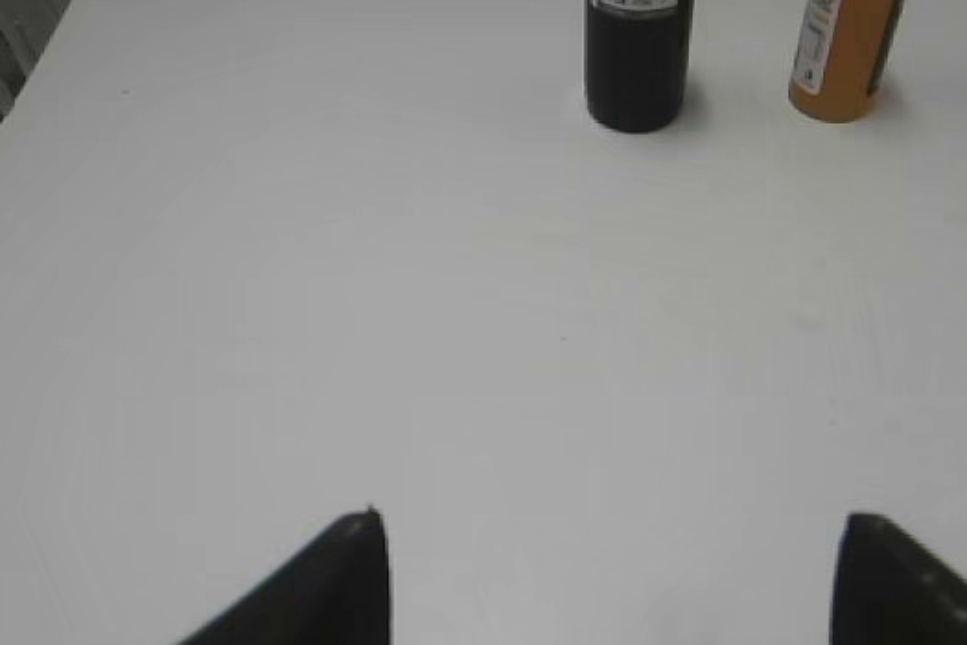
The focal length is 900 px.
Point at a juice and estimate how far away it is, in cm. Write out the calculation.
Position in the image: (641, 26)
Edge pixels: (584, 29), (691, 29)
Apparent size = 691 - 584 = 107 px
Actual size ≈ 5.7 cm
Distance from the camera = focal length * actual size / apparent size = 900 * 5.7 / 107 = 47.9 cm
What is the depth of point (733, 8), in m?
0.611
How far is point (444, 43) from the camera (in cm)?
57.8
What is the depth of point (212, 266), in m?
0.445
